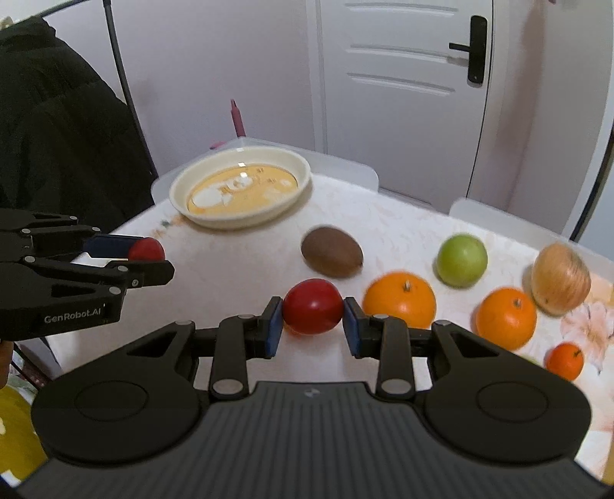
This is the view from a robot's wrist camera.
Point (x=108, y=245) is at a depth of 18cm.
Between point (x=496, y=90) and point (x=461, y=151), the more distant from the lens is point (x=461, y=151).
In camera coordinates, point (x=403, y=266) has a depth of 28cm.
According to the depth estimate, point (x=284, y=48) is 104cm from the camera.
